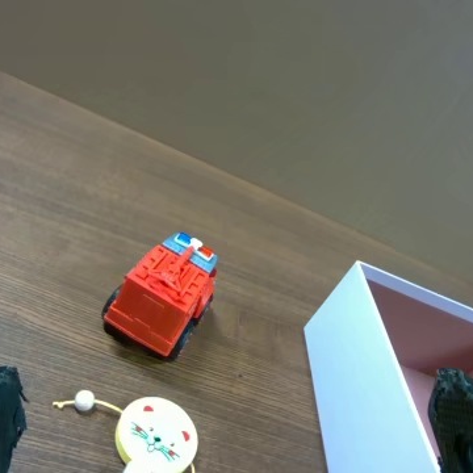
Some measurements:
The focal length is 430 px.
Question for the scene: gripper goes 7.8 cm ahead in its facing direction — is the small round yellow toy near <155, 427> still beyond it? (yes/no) Yes
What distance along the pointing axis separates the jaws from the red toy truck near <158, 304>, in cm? 15.3 cm
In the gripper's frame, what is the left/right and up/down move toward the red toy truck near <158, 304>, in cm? Left 4.4 cm / down 8.4 cm
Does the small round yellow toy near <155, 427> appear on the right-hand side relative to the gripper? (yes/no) No
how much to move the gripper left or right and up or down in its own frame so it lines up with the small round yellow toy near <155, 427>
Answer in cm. Left 4.3 cm / down 14.5 cm
